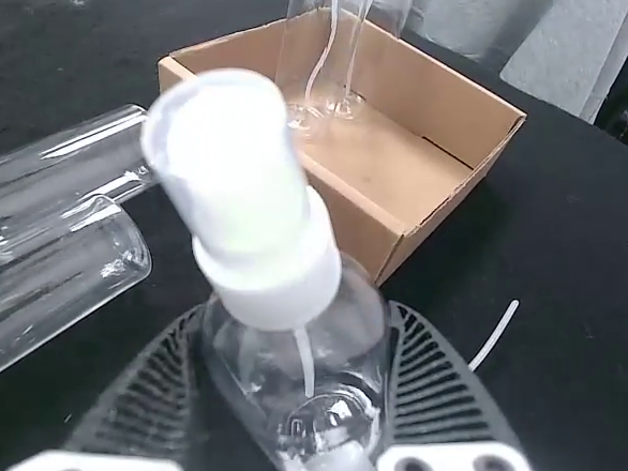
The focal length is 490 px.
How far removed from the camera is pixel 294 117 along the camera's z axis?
0.308m

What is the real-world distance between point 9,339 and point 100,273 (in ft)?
0.130

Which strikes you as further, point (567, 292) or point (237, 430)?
point (567, 292)

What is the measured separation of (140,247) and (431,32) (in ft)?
1.893

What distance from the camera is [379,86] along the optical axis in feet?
1.062

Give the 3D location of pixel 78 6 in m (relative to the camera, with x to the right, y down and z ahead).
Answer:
(-0.160, -0.156, 0.330)

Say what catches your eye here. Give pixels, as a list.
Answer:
- clear bottle [292, 388]

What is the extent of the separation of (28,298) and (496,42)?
0.630 m

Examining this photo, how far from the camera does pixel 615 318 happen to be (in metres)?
0.260

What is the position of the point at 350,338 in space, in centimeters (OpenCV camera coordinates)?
(0.8, 2.2, 10.6)

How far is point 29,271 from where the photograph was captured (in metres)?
0.186

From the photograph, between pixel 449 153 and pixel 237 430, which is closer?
pixel 237 430

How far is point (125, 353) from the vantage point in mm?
194

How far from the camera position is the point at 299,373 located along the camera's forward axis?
0.105 metres

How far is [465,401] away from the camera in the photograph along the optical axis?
0.304 feet

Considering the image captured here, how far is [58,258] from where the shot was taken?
0.627 feet

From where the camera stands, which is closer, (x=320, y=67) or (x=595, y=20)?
(x=320, y=67)

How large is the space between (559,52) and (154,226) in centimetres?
55.1
